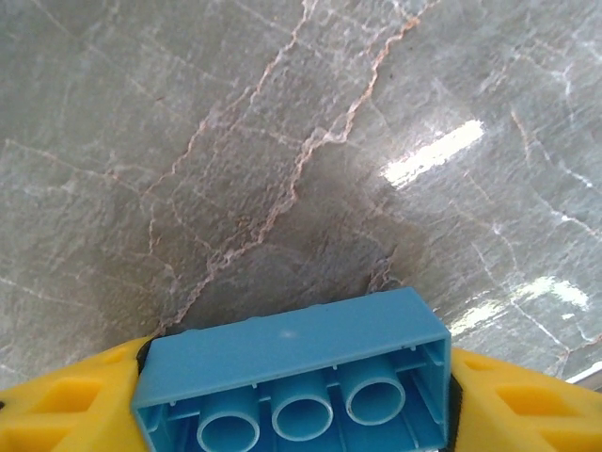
closer to camera (point <88, 28> vs point <233, 291>): Point <88, 28>.
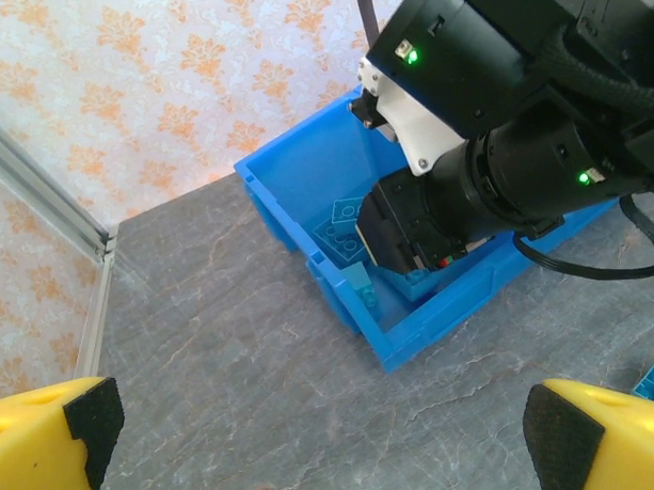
closer to camera (point <537, 203> vs point <619, 400>): Point <619, 400>.
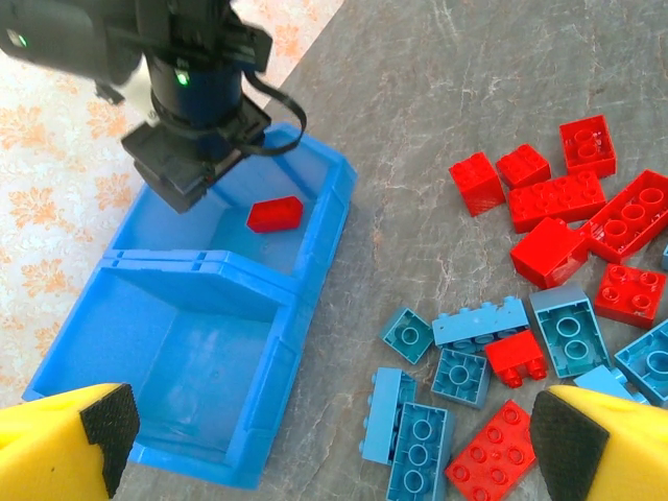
closer to camera (point <388, 223> vs point <252, 111>): Point <252, 111>.
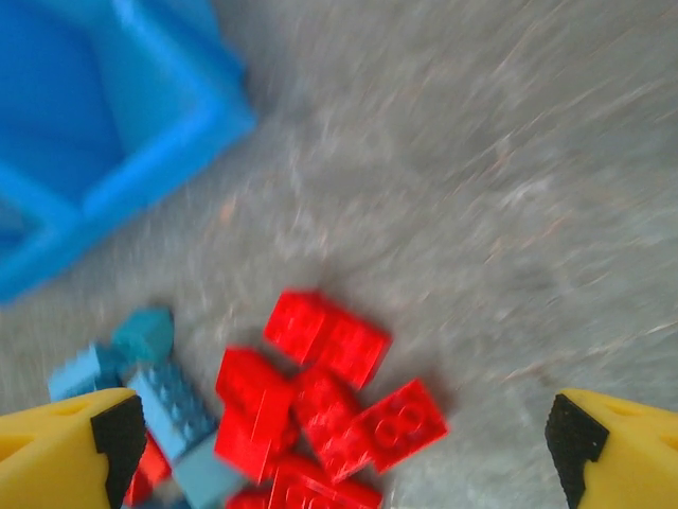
closer to camera (point <77, 140> vs point <324, 413>): Point <324, 413>.
